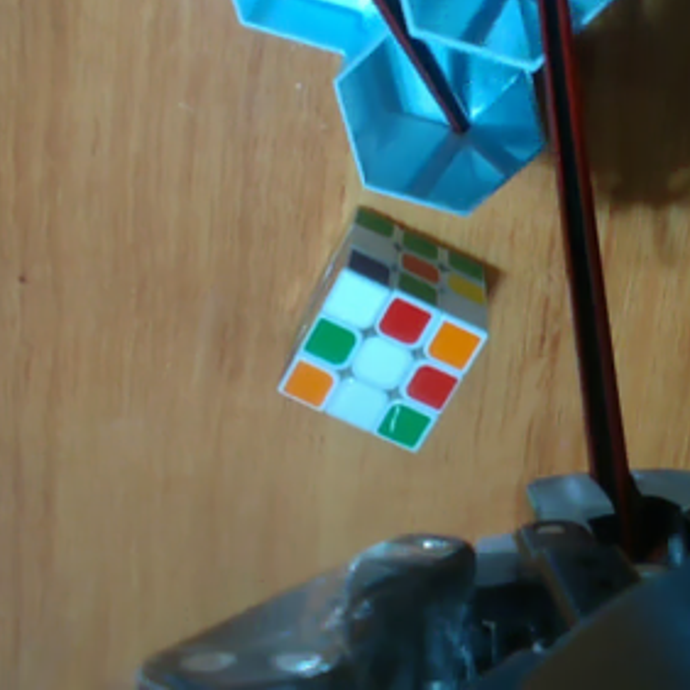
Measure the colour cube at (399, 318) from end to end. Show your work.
Actual size ≈ 7.3 cm
Edge pixels: (350, 423), (435, 244)
Apparent size = √((435 − 350)² + (423 − 244)²) = 198 px
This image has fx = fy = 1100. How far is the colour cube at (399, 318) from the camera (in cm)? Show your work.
Depth = focal length × actual size ÷ apparent size = 1100 × 7.3 ÷ 198 = 40.6 cm
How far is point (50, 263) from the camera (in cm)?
43.0
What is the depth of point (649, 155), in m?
0.40
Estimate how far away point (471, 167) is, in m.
0.36
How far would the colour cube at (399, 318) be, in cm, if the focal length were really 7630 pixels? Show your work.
Depth = focal length × actual size ÷ apparent size = 7630 × 7.3 ÷ 198 = 281.3 cm
